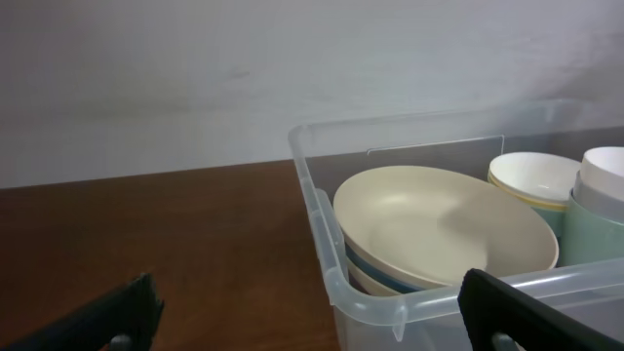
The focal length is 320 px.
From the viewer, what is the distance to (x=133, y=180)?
587 millimetres

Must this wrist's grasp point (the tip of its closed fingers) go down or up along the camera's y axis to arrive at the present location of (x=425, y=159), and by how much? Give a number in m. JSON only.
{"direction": "up", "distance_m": 0.056}

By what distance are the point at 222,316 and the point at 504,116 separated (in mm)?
411

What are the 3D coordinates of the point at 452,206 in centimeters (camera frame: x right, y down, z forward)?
(16.8, 3.6, 38.2)

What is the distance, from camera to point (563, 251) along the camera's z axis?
0.318 m

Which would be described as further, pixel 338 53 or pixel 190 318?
pixel 338 53

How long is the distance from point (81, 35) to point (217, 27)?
21.5cm

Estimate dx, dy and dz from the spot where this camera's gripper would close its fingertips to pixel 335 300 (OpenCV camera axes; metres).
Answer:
(0.012, 0.026, 0.058)

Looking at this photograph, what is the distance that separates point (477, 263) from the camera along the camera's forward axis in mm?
314

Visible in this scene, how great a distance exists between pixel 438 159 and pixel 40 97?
0.648m

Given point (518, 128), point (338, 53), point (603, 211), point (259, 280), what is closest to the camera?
point (603, 211)

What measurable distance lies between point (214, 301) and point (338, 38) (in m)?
0.449

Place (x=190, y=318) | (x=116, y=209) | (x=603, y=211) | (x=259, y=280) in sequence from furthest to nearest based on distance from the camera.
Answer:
1. (x=116, y=209)
2. (x=259, y=280)
3. (x=190, y=318)
4. (x=603, y=211)

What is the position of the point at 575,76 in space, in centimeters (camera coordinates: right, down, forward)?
(52.2, -19.9, 62.3)

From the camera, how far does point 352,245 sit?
0.877ft

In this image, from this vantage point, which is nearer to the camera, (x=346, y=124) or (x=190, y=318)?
(x=190, y=318)

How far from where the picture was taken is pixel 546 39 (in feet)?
1.915

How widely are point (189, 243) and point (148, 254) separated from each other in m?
0.050

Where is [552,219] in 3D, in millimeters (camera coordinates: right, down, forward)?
(256, 47, 335)

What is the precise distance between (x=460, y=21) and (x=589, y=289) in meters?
0.534

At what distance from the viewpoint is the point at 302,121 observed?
60.0cm

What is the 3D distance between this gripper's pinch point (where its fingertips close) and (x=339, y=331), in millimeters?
214

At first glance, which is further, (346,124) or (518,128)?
(518,128)

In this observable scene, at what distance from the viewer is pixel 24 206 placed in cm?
52.9

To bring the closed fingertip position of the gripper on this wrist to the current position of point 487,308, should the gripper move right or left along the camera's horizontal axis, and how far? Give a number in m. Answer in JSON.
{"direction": "right", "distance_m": 0.047}

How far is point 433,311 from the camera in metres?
0.141

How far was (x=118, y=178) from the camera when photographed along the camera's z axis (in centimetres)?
59.9
